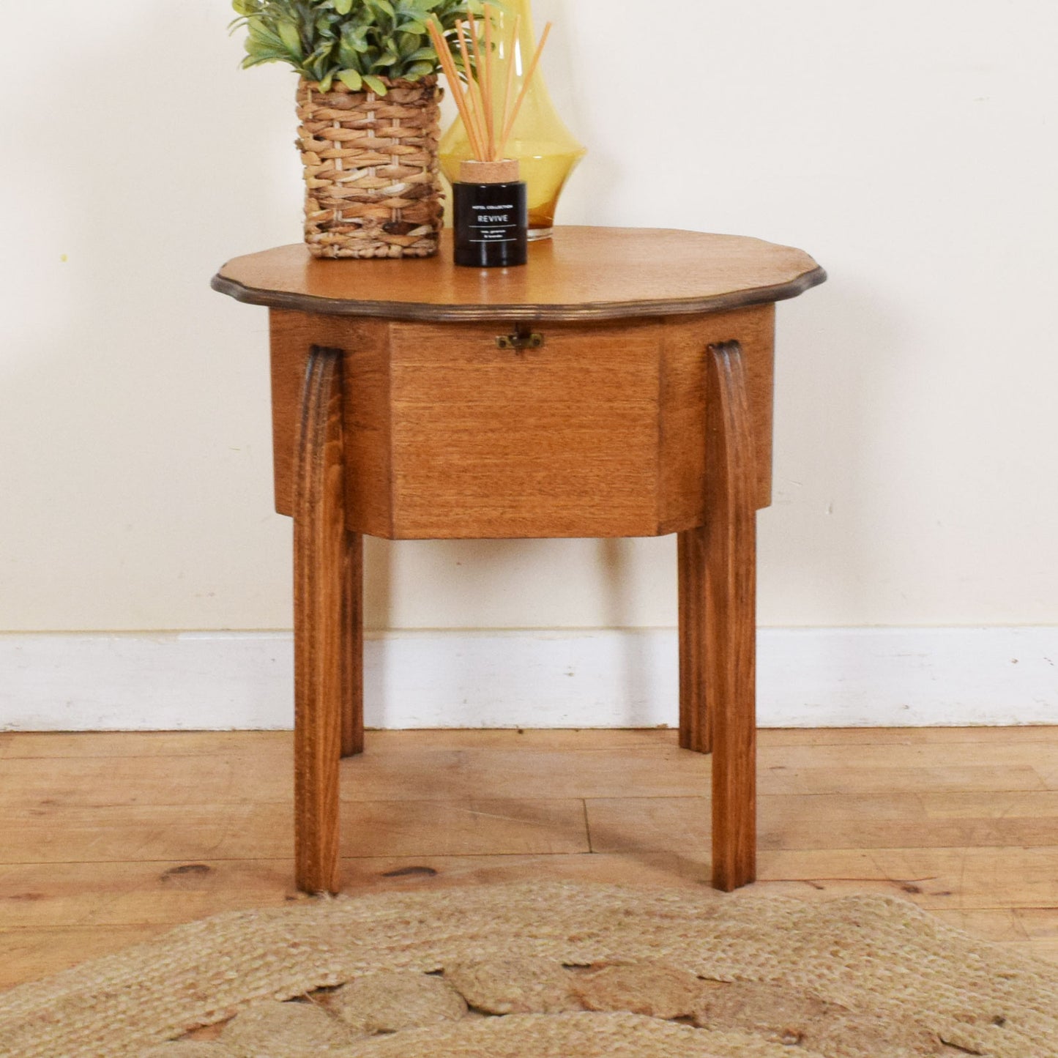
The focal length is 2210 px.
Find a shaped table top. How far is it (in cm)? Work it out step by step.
Location: (539, 282)
Edge pixels: (213, 287), (822, 270)
Apparent size = sqrt((822 - 213)^2 + (287 - 270)^2) = 609 px
Actual size: about 45.5 cm
Depth = focal length * actual size / apparent size = 2210 * 45.5 / 609 = 165.1 cm
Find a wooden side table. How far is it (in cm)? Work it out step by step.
Location: (525, 455)
Edge pixels: (276, 508), (768, 402)
Apparent size = sqrt((768 - 276)^2 + (508 - 402)^2) = 503 px
Actual size: about 37.2 cm
Depth = focal length * actual size / apparent size = 2210 * 37.2 / 503 = 163.4 cm
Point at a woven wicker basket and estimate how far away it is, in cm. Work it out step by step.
Location: (371, 168)
Edge pixels: (367, 92), (375, 255)
Apparent size = sqrt((375 - 367)^2 + (255 - 92)^2) = 163 px
Actual size: about 13.0 cm
Depth = focal length * actual size / apparent size = 2210 * 13.0 / 163 = 176.3 cm
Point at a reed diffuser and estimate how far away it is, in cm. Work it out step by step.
Location: (487, 137)
Edge pixels: (484, 7), (494, 266)
Apparent size = sqrt((494 - 484)^2 + (266 - 7)^2) = 259 px
Actual size: about 19.9 cm
Depth = focal length * actual size / apparent size = 2210 * 19.9 / 259 = 169.8 cm
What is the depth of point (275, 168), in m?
1.97
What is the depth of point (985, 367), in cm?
202.8
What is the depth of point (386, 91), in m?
1.73
